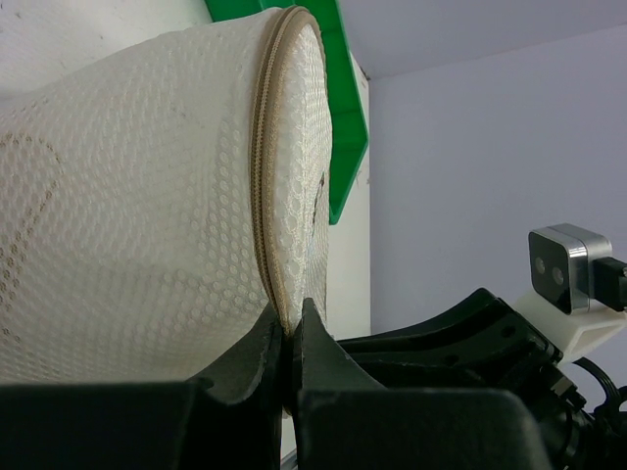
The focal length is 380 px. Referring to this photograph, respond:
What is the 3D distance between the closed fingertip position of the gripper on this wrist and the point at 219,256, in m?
0.038

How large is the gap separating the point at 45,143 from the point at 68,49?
0.140 metres

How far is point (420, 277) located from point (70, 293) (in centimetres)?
78.8

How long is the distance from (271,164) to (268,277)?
3.3 cm

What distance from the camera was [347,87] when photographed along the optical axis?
0.604 meters

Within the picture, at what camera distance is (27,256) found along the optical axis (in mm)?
138

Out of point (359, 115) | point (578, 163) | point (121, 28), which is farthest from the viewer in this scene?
point (578, 163)

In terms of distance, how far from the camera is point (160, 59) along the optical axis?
141 millimetres

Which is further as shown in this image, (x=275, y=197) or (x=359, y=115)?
(x=359, y=115)

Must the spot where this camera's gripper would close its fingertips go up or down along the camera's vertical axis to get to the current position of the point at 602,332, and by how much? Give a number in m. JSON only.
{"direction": "down", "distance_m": 0.025}

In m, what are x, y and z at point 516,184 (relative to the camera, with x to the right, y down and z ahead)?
(0.422, -0.115, 0.812)

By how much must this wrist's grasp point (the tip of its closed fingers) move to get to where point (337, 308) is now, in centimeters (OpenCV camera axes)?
(3.9, 9.7, 50.7)

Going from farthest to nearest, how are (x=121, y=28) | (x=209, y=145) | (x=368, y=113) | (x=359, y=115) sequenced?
(x=368, y=113)
(x=359, y=115)
(x=121, y=28)
(x=209, y=145)

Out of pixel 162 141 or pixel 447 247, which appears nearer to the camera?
pixel 162 141

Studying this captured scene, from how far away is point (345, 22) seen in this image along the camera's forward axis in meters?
0.754

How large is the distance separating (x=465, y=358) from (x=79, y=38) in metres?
0.302

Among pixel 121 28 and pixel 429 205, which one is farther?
pixel 429 205

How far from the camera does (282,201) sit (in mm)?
112

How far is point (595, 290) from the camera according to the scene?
0.195m

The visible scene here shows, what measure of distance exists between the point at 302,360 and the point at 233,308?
0.165 feet

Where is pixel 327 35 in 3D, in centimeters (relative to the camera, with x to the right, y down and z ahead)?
(1.2, -29.9, 56.0)

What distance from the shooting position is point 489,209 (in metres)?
0.825

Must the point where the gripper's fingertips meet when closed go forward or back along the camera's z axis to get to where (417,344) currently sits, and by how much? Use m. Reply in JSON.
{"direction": "forward", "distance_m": 0.081}

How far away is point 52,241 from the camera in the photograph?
13.7cm

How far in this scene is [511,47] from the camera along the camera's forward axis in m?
0.835

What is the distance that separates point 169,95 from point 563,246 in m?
0.199

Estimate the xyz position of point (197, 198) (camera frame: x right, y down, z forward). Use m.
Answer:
(-0.041, -0.013, 0.128)
